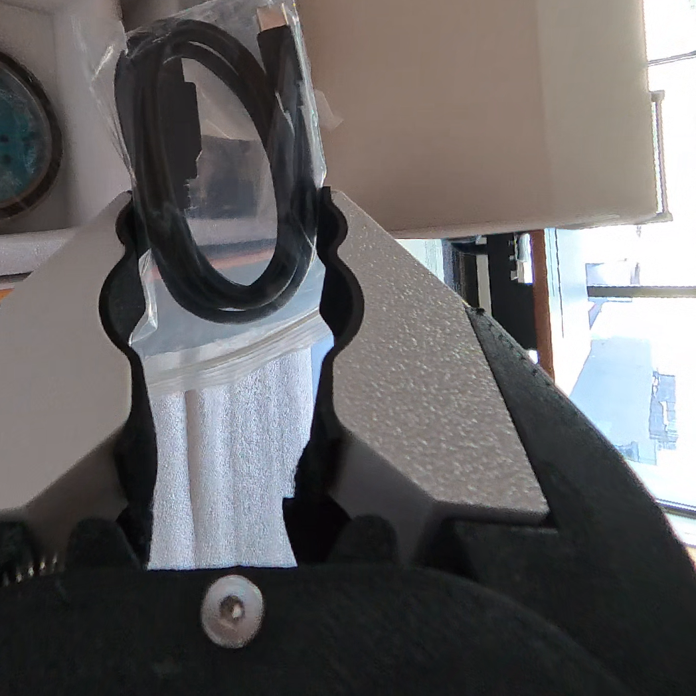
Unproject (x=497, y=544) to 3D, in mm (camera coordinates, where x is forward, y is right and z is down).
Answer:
(69, 15, 20)

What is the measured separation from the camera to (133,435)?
71mm

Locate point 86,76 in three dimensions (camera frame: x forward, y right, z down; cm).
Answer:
(22.6, -12.9, -13.4)

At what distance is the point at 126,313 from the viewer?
3.81 inches

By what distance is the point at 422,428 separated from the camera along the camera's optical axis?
79 millimetres

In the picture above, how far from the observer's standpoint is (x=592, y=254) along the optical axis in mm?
3404

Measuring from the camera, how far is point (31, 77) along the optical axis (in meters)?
0.224

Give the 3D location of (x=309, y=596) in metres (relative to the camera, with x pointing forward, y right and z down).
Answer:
(0.057, -0.005, 0.023)

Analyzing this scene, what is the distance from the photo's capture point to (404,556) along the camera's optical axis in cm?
7.7

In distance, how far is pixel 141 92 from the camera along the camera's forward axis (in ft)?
0.345

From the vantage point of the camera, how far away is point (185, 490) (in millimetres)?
395

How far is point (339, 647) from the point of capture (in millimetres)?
55
